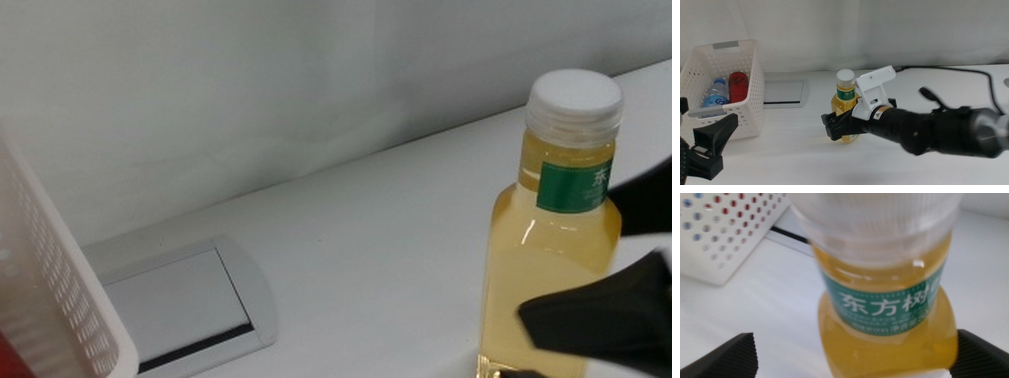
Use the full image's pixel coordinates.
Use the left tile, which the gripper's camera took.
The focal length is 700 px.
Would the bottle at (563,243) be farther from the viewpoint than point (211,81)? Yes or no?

no

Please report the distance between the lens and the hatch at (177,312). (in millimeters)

around 495 millimeters

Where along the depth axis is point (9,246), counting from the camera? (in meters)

around 0.472 meters

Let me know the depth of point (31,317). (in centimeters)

around 47.9 centimeters

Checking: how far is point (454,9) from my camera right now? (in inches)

around 22.7 inches

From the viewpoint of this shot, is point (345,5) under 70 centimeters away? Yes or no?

yes

